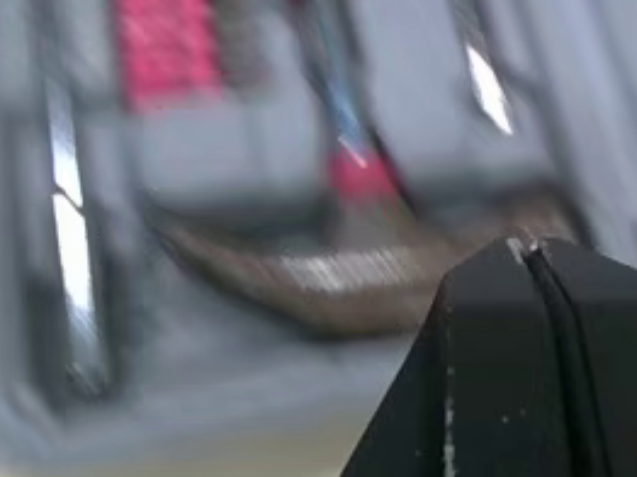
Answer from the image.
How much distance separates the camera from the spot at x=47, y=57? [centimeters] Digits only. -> 18.8
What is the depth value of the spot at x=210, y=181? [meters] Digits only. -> 0.175
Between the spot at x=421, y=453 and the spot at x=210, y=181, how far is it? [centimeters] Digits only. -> 11.3
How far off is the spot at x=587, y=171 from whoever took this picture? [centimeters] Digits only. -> 16.9
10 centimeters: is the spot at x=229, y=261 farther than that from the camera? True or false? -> true
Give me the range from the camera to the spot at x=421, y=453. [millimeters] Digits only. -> 68
